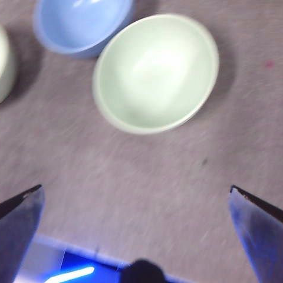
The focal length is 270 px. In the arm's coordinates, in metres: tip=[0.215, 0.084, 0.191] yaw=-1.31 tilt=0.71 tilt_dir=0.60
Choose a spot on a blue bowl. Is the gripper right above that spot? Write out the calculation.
Blue bowl: at (83, 24)
Where the gripper would land: (180, 208)
Offset right in the picture ≈ -0.133 m
Offset up in the picture ≈ 0.264 m
Picture right, in the arm's axes = (cos(yaw), sin(yaw)) = (cos(-1.31), sin(-1.31)) = (0.258, -0.966)
Picture up, in the arm's axes = (-sin(yaw), cos(yaw)) = (0.966, 0.258)
Move = offset right × picture right + offset up × picture up = -0.133 × (0.258, -0.966) + 0.264 × (0.966, 0.258) = (0.221, 0.197) m
New position = tip + move = (0.215, 0.084) + (0.221, 0.197) = (0.436, 0.281) m
Distance to move = √(0.221² + 0.197²) = 0.296 m
Lined up (within 0.02 m)? 0.296 ≥ 0.02, so no
